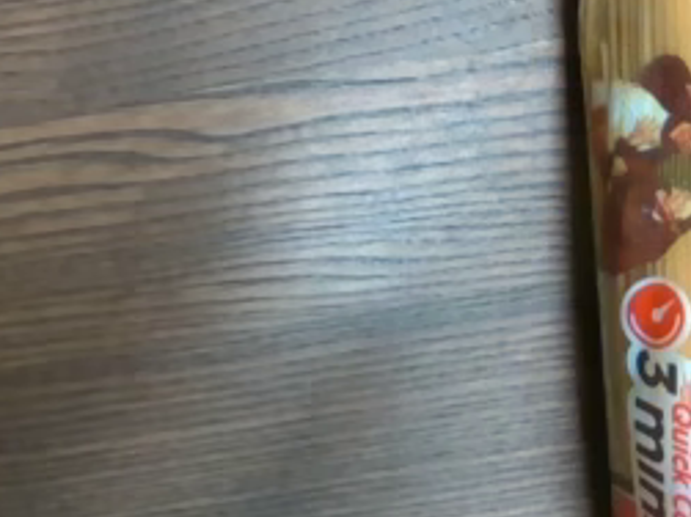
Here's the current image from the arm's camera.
[request] Has point <227, 243> got more than 0.59 metres of space between it and the camera?
[reply] No.
[request] Measure the straight-line distance from point <105, 477> to point <408, 188>. Answer in m. Tell me briefly.
[reply] The Euclidean distance from point <105, 477> to point <408, 188> measures 0.125 metres.
[request] I'd like to know the distance between point <425, 353> and point <205, 482>. Answer in m. Tell me briefly.
[reply] The straight-line distance between point <425, 353> and point <205, 482> is 0.076 metres.
[request] What's the depth of point <389, 202> in this frame, in m? Tell me briefly.
[reply] The camera is separated from point <389, 202> by 0.269 metres.
[request] Point <315, 130> is how far from point <227, 243>, in m? Tell me briefly.
[reply] As the crow flies, point <227, 243> to point <315, 130> is 0.043 metres.
[request] please estimate depth for point <315, 130>
Answer in m. Tell me briefly.
[reply] The z-distance from the camera to point <315, 130> is 0.266 metres.
[request] Guess how far point <425, 353> is from the lens. Answer in m. Tell me briefly.
[reply] Along the camera's viewing axis, point <425, 353> is 0.272 metres out.
